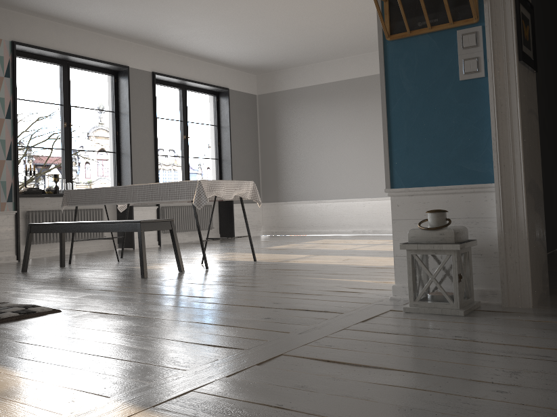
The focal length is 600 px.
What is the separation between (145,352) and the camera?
88.8 inches

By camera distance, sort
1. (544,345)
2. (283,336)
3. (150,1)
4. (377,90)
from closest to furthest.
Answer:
(544,345) → (283,336) → (150,1) → (377,90)

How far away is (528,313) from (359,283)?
1.36m

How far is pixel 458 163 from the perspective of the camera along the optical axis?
3063 mm

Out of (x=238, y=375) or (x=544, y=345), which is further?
(x=544, y=345)

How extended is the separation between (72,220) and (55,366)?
6098 mm

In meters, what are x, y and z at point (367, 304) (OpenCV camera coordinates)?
(0.46, 0.50, 3.15)

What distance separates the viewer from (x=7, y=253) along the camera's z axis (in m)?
6.88

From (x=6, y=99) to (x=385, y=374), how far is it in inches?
252

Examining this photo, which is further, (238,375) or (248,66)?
(248,66)

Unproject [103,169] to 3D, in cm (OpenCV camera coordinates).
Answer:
(-1377, -304, 4676)

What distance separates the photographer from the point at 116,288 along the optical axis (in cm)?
419

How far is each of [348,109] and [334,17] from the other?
2.43 meters

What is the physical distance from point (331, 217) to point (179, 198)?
5.30 m

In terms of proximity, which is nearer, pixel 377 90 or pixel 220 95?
pixel 377 90

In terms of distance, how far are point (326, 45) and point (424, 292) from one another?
704 cm

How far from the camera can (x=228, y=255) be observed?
665 cm

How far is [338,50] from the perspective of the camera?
956 cm

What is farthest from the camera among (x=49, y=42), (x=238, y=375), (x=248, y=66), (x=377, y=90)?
(x=248, y=66)

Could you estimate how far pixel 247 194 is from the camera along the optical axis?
5.79 m

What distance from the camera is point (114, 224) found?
16.3ft

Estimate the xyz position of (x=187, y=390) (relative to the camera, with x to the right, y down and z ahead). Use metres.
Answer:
(-0.26, 0.53, 1.76)

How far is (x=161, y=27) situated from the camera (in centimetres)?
791
